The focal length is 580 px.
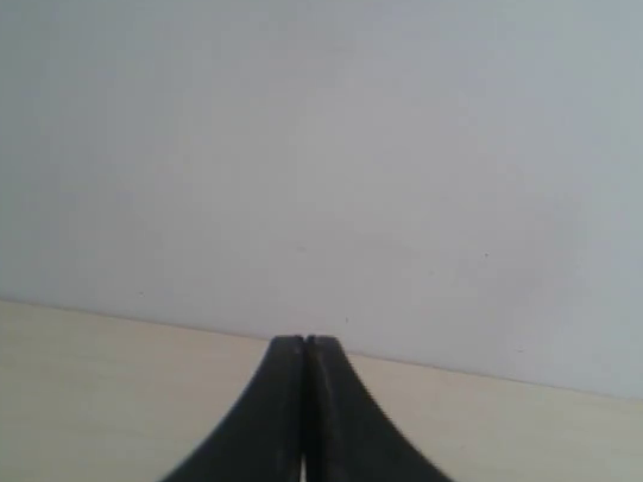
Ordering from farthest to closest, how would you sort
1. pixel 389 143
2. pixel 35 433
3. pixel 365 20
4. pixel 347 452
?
pixel 389 143 > pixel 365 20 > pixel 35 433 > pixel 347 452

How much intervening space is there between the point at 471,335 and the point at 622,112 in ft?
1.06

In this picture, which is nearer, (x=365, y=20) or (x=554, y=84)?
(x=365, y=20)

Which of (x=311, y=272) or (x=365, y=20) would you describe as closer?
(x=365, y=20)

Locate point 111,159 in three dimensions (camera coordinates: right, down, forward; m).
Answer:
(-0.226, -0.088, 0.622)

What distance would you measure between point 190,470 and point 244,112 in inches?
23.01

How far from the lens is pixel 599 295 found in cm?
77.4

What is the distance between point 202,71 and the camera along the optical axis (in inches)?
23.87

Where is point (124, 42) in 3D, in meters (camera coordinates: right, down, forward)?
(-0.200, -0.202, 0.586)

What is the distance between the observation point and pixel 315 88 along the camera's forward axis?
2.067 feet

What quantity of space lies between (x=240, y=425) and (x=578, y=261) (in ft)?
2.46

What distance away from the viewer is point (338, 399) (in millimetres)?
90

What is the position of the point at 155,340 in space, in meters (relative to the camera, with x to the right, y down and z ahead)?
(-0.187, 0.112, 0.659)

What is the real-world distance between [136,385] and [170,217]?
18.6cm

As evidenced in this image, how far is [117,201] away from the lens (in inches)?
25.07

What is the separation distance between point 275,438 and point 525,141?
670mm

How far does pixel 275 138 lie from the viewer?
2.103ft

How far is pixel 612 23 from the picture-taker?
65.8 cm

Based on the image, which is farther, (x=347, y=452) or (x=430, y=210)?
(x=430, y=210)

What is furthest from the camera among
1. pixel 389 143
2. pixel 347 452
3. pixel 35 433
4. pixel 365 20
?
pixel 389 143

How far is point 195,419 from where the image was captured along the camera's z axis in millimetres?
537

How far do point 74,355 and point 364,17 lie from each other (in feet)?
1.50

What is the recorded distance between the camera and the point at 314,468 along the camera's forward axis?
89mm
